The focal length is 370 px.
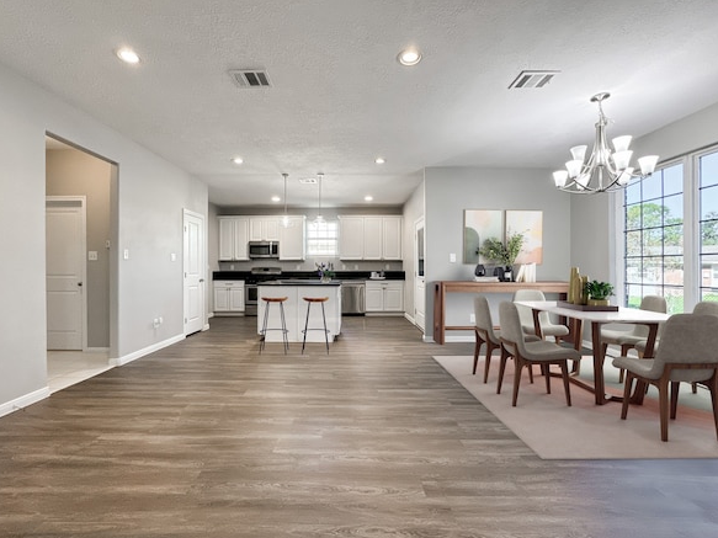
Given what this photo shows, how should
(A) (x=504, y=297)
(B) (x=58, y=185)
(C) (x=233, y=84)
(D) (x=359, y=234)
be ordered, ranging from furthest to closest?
(D) (x=359, y=234), (A) (x=504, y=297), (B) (x=58, y=185), (C) (x=233, y=84)

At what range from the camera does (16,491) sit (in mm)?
1756

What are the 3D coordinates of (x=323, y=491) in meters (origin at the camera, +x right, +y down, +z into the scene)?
(-0.18, 1.11, 1.81)

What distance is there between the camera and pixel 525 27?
2.43 metres

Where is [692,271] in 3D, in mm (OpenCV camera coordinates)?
(3466, 26, 3913)

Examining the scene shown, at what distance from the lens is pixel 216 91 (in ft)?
10.6

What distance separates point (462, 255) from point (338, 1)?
4330mm

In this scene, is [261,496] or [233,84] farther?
[233,84]

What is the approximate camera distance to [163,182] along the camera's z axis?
17.2ft

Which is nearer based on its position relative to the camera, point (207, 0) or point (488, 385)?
point (207, 0)

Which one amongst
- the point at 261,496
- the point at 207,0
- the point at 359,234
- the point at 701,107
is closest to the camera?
the point at 261,496

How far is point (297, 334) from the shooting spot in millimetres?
5652

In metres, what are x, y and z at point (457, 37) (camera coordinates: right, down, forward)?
(0.66, -1.57, 2.51)

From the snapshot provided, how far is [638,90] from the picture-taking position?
10.8 ft

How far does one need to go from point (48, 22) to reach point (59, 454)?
272 cm

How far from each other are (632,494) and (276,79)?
358 centimetres

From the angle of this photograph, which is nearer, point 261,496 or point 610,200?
point 261,496

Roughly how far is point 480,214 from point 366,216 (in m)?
3.67

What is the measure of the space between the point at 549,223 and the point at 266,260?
6304mm

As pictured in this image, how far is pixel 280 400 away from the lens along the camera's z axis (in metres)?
3.08

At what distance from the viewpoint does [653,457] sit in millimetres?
2218

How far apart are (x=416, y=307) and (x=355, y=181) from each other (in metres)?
2.67

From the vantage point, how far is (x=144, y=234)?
4.74m
